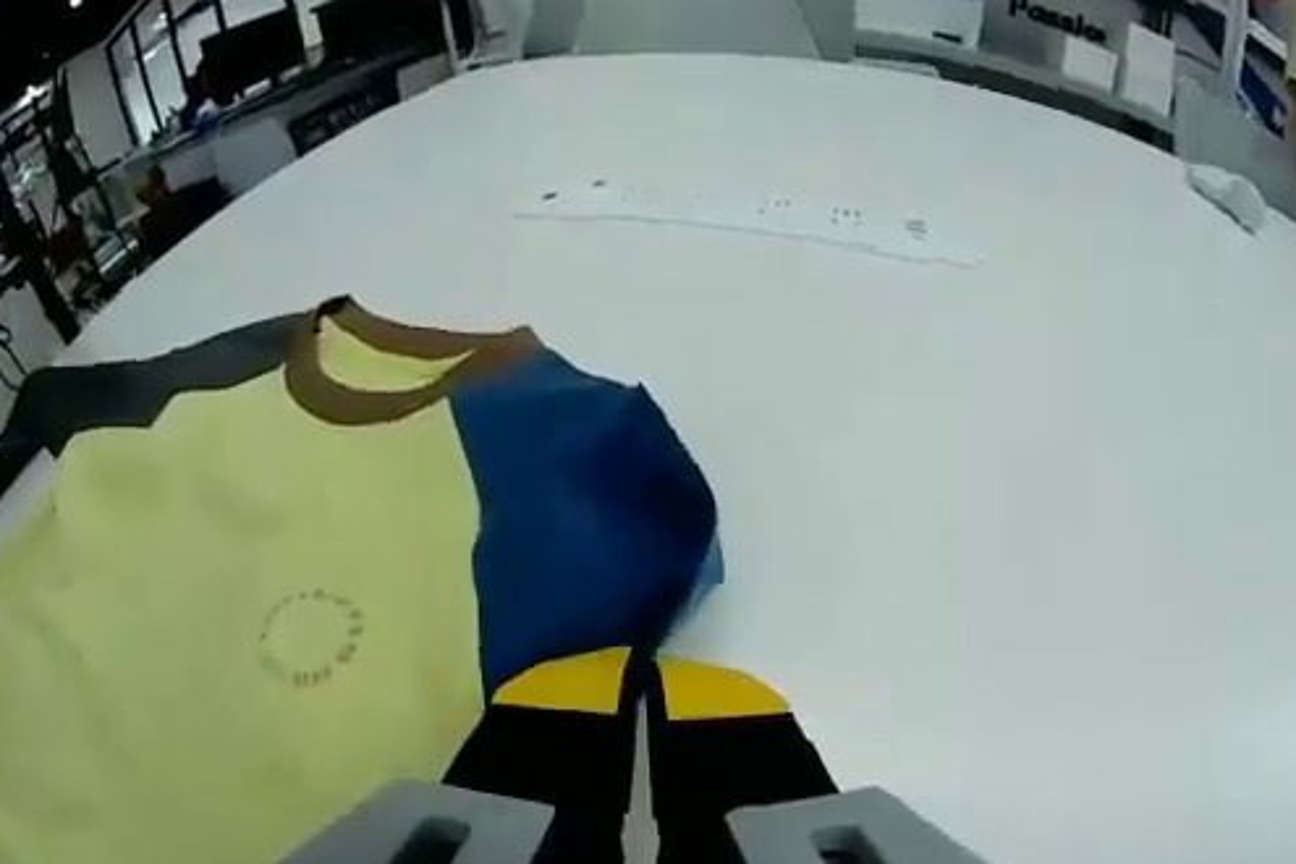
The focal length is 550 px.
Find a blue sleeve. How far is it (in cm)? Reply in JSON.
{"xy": [593, 545], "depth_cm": 14.3}
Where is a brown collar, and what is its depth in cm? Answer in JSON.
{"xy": [488, 354], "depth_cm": 23.2}
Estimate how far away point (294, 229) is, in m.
0.407
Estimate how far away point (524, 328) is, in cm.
25.3
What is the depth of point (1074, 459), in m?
0.171
